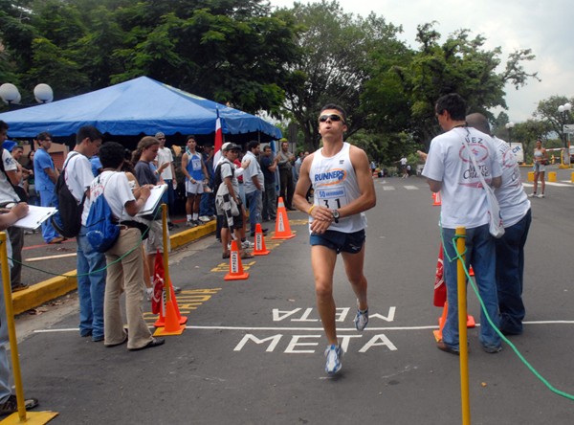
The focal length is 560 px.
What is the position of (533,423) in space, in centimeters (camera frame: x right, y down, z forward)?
(148, 127, 338)

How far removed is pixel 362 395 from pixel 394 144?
5623 centimetres

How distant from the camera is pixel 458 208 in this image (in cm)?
449

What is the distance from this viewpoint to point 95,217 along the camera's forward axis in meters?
5.17

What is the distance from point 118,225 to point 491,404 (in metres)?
3.47

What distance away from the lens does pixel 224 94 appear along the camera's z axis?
21.5m

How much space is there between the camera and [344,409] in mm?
3699

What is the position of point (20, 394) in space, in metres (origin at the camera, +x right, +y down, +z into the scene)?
(-1.76, 1.20, 3.71)

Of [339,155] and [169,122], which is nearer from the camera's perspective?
[339,155]

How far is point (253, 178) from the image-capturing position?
1145cm

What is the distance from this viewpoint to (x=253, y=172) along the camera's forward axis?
37.9ft

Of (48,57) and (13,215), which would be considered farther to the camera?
(48,57)

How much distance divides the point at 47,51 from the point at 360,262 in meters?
20.4

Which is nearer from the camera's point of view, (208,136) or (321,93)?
(208,136)

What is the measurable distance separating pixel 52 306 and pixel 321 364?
414cm

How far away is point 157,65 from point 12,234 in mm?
15383

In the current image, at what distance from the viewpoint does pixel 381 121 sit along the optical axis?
175 feet

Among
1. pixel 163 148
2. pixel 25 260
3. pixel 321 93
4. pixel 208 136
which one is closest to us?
pixel 25 260

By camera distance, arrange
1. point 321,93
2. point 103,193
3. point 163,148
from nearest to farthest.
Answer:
point 103,193 < point 163,148 < point 321,93

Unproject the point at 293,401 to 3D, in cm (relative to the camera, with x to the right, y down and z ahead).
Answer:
(4, 130, 387)

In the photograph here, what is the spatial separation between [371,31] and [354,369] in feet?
168

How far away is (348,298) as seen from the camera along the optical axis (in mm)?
6484

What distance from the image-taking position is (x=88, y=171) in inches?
219
